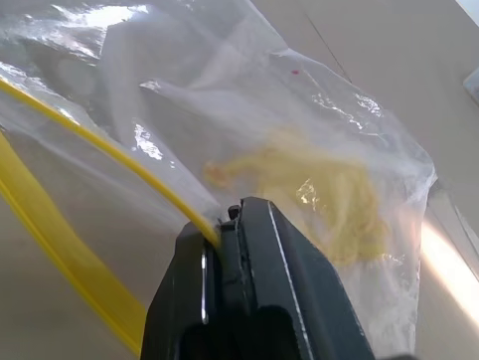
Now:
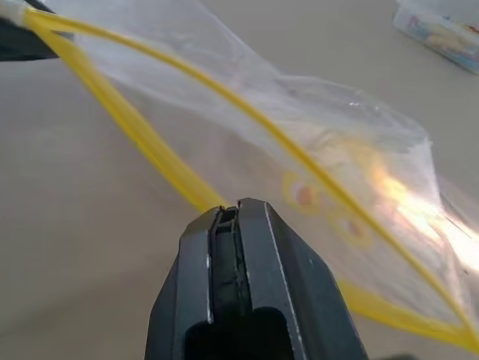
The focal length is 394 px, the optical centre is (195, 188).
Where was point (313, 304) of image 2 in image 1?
on the gripper
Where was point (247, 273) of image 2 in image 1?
on the gripper
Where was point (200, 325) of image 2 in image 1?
on the gripper
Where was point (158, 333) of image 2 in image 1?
on the gripper
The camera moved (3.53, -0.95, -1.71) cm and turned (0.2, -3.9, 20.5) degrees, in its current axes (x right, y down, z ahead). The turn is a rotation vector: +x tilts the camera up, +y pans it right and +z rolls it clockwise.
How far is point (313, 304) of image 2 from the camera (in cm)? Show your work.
Match in image 1: it moves with the camera, so can't triangulate
Depth ≈ 6.0 cm
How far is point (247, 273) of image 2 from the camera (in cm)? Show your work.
Match in image 1: it moves with the camera, so can't triangulate
Depth ≈ 6.5 cm
